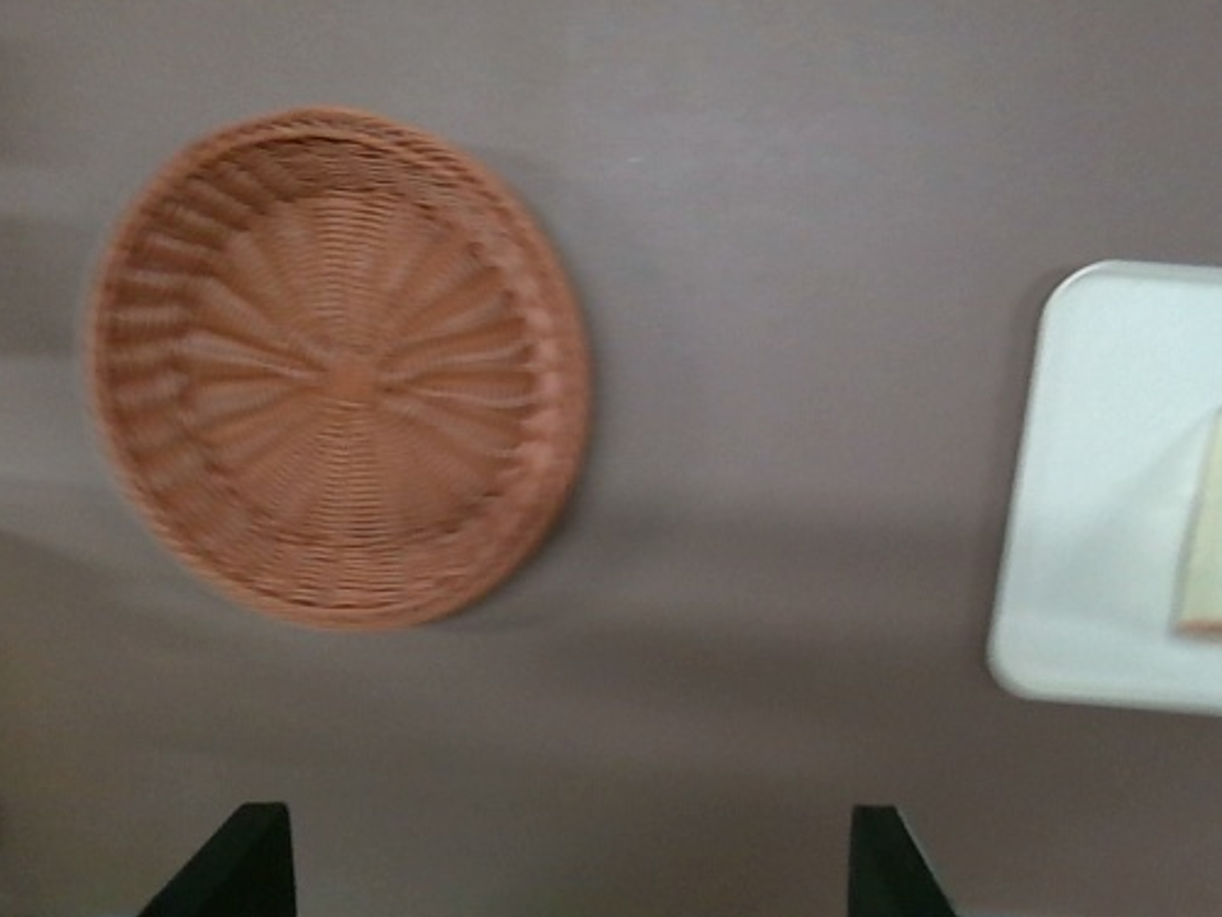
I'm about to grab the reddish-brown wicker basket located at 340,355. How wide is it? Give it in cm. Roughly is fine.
Something like 29cm.
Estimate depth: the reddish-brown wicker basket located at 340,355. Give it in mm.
Roughly 575mm from the viewpoint.
